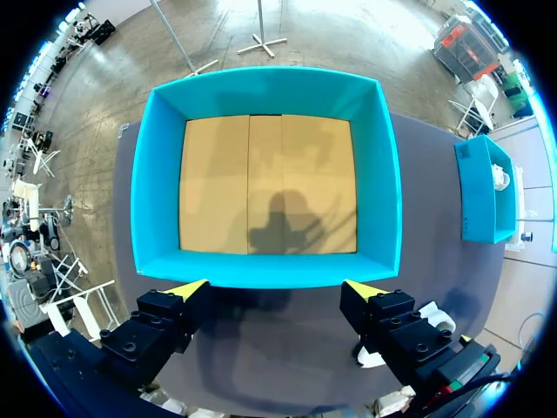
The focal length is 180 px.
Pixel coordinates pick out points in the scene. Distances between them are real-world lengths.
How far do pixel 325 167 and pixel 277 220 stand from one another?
0.451 feet

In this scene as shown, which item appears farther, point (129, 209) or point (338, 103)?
point (129, 209)

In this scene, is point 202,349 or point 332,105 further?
point 202,349

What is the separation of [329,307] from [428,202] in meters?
0.35

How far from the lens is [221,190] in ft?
1.11

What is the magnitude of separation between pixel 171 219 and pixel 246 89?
0.27 meters

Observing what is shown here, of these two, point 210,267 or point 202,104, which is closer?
point 210,267

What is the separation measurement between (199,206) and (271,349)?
35.8 centimetres

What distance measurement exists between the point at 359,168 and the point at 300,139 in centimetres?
12.8

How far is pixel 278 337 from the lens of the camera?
34.4 cm

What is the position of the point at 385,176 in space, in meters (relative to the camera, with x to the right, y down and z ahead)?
(0.158, -0.054, 0.230)

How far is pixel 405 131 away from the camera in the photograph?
346 mm

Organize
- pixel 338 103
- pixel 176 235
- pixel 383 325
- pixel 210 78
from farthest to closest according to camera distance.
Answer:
1. pixel 176 235
2. pixel 338 103
3. pixel 210 78
4. pixel 383 325

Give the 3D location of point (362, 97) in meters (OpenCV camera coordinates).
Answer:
(0.150, -0.202, 0.251)

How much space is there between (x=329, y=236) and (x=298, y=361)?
12.83 inches

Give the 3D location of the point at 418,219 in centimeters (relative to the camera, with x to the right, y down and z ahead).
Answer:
(33.8, 1.5, 34.6)

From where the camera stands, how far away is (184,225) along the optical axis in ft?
1.11

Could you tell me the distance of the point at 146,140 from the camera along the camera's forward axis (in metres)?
0.22

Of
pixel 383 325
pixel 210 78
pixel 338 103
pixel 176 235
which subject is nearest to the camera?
pixel 383 325

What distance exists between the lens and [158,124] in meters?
0.24

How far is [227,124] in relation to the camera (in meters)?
0.34

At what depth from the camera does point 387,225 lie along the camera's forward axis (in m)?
0.23

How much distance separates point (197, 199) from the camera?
0.34 m
